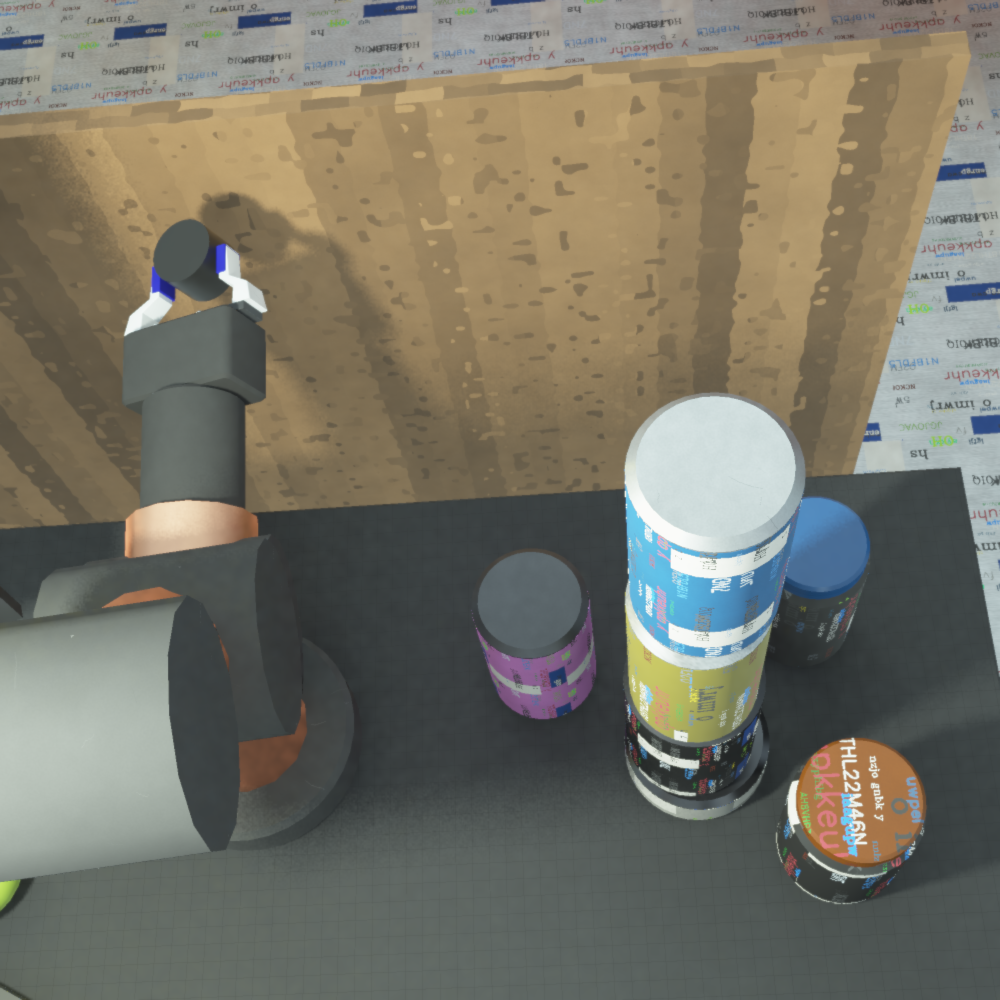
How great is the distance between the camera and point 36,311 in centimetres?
111.7

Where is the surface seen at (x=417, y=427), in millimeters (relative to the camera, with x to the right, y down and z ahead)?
(-75, -66, 1301)

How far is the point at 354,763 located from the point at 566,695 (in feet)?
0.454

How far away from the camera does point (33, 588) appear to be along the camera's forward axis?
3.162 feet

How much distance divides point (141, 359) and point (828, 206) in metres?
0.492

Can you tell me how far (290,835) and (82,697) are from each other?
14.03 inches

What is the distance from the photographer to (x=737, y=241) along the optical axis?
3.466 ft

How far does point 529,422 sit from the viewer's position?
4.258 ft

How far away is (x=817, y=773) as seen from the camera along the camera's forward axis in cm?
75.0

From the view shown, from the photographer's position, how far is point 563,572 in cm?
79.9

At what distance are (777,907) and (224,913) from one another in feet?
1.076

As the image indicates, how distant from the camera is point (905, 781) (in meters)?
0.744

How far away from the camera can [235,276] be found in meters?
0.914

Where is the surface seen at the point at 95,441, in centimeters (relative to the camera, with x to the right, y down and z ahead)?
(-37.1, -5.4, 131.0)

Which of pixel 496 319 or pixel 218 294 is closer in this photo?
pixel 218 294

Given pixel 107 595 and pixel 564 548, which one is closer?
pixel 107 595

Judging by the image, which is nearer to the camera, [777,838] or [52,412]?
[777,838]
